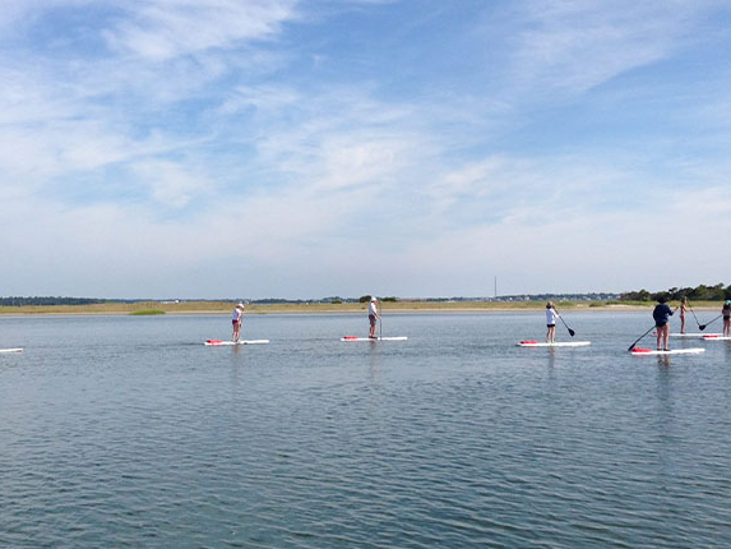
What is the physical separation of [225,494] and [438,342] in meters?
40.5

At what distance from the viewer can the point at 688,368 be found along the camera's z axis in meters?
32.6

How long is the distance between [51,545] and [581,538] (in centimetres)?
735

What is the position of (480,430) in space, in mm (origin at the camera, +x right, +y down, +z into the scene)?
(2766, 3783, 17910)

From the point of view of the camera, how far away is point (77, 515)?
1140cm

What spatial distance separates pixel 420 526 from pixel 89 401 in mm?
16005

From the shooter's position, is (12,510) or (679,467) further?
(679,467)

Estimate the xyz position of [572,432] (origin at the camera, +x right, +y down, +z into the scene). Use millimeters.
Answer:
(4884, 3736, 17656)

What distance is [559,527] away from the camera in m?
10.7

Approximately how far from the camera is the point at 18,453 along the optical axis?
15.7 meters

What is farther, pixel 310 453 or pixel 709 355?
pixel 709 355

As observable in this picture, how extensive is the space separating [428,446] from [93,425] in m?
9.02

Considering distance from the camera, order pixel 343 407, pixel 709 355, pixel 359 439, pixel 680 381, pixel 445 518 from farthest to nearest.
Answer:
pixel 709 355, pixel 680 381, pixel 343 407, pixel 359 439, pixel 445 518

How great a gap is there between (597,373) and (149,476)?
21553 millimetres

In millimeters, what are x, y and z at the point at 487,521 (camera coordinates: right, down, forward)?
(1819, 3681, 11041)

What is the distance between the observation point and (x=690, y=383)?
2686cm

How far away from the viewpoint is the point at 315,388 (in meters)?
26.0

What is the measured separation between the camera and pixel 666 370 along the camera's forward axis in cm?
3143

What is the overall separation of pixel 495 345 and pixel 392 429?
3160 centimetres

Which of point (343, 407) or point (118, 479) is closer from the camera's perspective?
point (118, 479)

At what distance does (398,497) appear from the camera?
12316 millimetres

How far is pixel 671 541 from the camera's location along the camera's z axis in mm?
10124

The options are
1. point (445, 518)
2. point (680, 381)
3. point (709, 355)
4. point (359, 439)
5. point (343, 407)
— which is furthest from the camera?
point (709, 355)
